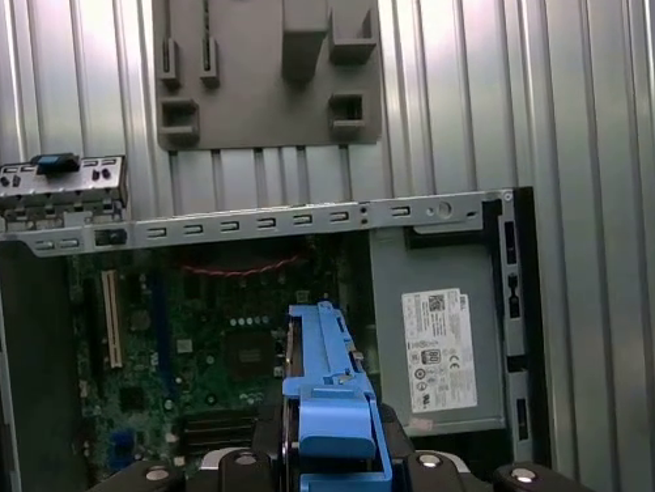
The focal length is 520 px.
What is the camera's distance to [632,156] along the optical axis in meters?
0.509

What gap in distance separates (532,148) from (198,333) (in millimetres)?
358

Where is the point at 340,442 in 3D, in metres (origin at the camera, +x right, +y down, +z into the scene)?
(0.003, 0.043, 0.116)

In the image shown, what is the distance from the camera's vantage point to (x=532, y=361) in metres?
0.333

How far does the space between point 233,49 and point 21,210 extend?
0.764 ft

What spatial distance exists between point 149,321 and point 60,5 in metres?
0.305

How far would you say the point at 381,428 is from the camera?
0.132 meters

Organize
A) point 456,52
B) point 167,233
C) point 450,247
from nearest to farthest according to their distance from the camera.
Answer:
point 167,233
point 450,247
point 456,52

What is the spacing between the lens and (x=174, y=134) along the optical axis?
0.431 m

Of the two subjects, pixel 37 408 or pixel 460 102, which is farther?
pixel 460 102

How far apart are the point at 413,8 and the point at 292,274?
0.900 ft

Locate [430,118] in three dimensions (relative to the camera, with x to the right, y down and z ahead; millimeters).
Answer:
(97, -120, 491)

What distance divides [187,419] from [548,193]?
0.399 meters

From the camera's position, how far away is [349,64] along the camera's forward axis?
0.475m

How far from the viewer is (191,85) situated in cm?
46.0

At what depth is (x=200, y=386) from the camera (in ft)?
1.538

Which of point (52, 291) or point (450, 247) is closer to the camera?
point (450, 247)

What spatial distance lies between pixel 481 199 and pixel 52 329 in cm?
33.9

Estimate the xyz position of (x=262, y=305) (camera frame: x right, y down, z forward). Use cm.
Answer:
(-6.0, 5.4, 46.8)

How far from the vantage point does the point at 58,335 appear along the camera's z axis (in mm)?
414

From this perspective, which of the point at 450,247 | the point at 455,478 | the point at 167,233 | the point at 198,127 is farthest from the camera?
the point at 198,127

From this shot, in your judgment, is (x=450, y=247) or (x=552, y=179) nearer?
(x=450, y=247)

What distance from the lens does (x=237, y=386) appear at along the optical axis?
1.547 ft
